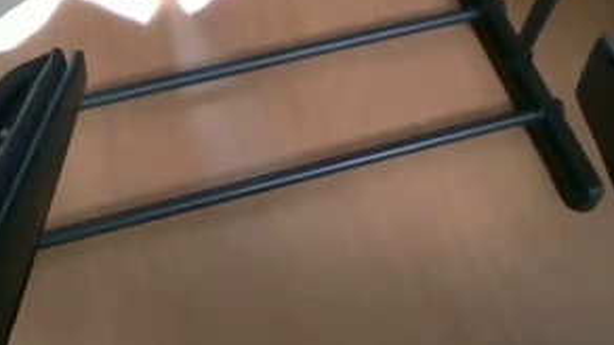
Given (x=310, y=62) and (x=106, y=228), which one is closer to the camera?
(x=106, y=228)

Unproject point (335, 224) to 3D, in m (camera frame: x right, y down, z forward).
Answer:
(0.032, 0.058, 0.811)

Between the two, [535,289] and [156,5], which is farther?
[156,5]

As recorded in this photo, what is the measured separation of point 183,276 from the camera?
2.548 ft

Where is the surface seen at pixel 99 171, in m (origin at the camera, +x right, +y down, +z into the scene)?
(-0.250, -0.002, 0.828)

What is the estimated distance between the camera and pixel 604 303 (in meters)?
0.779

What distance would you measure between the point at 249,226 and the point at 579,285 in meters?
0.373

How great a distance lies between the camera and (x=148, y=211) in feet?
2.604

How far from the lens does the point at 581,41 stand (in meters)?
0.939

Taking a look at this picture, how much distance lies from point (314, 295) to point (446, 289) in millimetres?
146

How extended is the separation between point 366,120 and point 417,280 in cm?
21.0

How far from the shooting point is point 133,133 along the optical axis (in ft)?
2.798

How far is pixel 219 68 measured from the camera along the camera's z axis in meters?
0.887

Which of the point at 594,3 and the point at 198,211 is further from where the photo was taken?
the point at 594,3

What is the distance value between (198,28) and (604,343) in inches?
24.55

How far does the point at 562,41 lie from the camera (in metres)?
0.943

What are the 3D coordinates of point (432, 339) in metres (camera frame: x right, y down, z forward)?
(0.132, 0.175, 0.757)

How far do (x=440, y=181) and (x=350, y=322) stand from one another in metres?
0.203

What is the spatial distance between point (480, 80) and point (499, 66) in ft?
0.108

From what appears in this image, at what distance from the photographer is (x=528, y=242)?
0.809 meters

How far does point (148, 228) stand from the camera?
2.624ft
